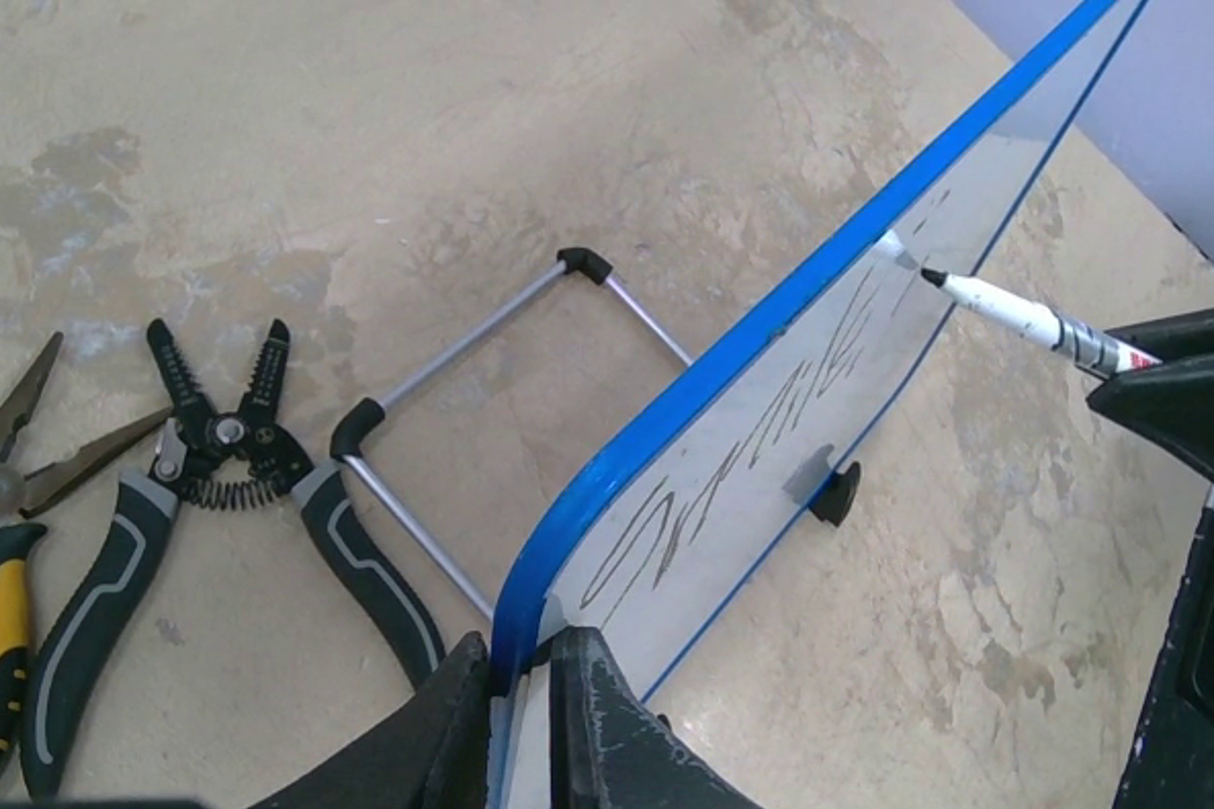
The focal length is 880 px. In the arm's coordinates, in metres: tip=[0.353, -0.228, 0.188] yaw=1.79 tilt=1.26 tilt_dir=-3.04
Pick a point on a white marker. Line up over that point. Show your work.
White marker: at (1102, 357)
Going straight down, the gripper lands at: (535, 643)
Offset right in the image ≈ 0.167 m
Offset up in the image ≈ 0.096 m
Image right, in the arm's axes = (cos(yaw), sin(yaw)) = (cos(1.79), sin(1.79)) = (-0.217, 0.976)
Image up, in the arm's axes = (-sin(yaw), cos(yaw)) = (-0.976, -0.217)
Move = offset right × image right + offset up × image up = 0.167 × (-0.217, 0.976) + 0.096 × (-0.976, -0.217) = (-0.130, 0.142) m
Target = tip + move = (0.353, -0.228) + (-0.130, 0.142) = (0.223, -0.086) m
Length of the move = √((-0.130)² + 0.142²) = 0.193 m
Lined up before the move (within 0.02 m)? 0.193 ≥ 0.02, so no
